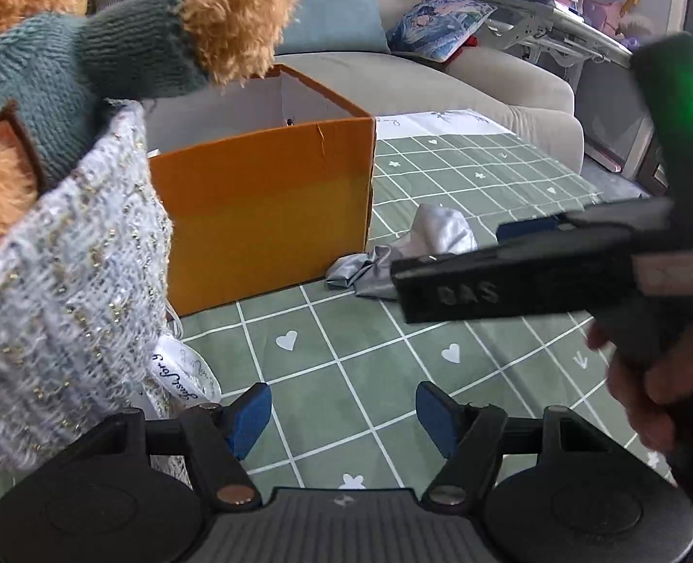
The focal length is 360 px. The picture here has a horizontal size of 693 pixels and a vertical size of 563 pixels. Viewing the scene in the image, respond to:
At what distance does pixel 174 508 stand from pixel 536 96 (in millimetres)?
1045

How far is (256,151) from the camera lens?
0.176m

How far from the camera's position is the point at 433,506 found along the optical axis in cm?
5.3

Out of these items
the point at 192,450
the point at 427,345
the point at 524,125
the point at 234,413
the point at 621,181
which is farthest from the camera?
the point at 621,181

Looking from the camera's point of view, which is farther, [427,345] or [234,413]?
[427,345]

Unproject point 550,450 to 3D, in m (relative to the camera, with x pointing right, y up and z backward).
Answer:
(0.046, -0.037, -0.065)

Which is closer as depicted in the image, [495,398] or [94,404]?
[94,404]

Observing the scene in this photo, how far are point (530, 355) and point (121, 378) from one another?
23.6cm

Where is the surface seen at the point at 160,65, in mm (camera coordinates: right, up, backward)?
(-50, 60, -76)

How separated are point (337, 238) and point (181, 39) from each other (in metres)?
0.179

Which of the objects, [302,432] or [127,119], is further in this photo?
[302,432]

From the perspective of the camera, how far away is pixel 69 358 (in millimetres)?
61

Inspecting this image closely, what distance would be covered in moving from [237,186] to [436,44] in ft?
3.259

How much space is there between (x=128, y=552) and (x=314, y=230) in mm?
208

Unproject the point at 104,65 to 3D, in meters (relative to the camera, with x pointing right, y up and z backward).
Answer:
(-0.068, 0.063, -0.071)

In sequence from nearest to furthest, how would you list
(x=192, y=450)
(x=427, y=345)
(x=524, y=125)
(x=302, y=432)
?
1. (x=192, y=450)
2. (x=302, y=432)
3. (x=427, y=345)
4. (x=524, y=125)

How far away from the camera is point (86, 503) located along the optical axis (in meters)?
0.043

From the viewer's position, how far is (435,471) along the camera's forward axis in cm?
16.7

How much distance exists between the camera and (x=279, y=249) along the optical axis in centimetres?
22.8

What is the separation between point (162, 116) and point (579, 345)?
0.430m

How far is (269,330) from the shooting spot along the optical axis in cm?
22.8

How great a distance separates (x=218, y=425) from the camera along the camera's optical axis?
8.9cm

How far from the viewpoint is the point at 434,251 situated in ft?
0.809
